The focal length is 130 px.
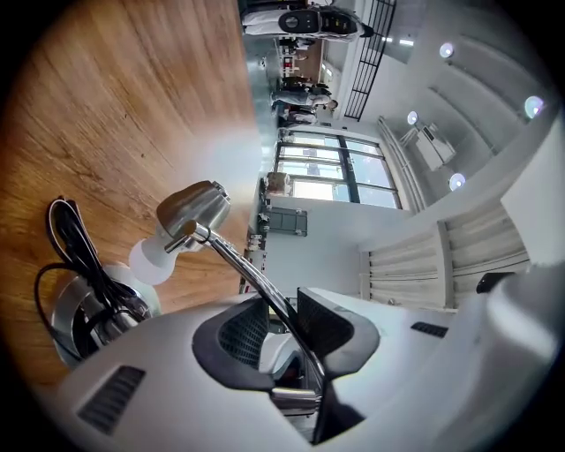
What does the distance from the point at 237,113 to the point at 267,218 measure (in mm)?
2588

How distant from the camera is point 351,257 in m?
2.880

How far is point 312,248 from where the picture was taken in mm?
2961

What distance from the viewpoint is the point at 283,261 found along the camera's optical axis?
9.395 feet

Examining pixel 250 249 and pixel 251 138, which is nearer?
pixel 251 138

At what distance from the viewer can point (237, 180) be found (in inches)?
19.05

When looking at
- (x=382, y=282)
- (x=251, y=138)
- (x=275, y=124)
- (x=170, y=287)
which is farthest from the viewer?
(x=275, y=124)

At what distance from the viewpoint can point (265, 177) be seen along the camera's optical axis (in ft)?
10.184

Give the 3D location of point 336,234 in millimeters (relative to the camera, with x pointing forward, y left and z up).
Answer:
(3067, -1309, -224)

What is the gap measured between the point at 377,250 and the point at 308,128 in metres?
4.981

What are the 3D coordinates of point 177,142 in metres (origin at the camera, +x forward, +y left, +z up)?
(0.185, 0.194, 0.152)

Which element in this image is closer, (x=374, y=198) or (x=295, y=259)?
(x=295, y=259)

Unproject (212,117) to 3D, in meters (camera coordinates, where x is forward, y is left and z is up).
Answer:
(0.265, 0.180, 0.277)

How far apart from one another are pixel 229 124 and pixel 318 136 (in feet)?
18.584

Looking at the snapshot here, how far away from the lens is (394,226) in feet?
5.924

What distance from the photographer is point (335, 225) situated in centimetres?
314.5

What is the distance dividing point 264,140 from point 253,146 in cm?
268.8

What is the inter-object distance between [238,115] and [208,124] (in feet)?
0.700

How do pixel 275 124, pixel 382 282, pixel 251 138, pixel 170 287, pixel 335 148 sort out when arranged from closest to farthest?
pixel 170 287
pixel 251 138
pixel 382 282
pixel 275 124
pixel 335 148

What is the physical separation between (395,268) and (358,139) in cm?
532.0

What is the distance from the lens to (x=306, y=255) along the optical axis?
9.545 feet

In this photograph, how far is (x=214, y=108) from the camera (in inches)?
10.36

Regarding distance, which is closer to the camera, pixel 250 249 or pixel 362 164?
pixel 250 249
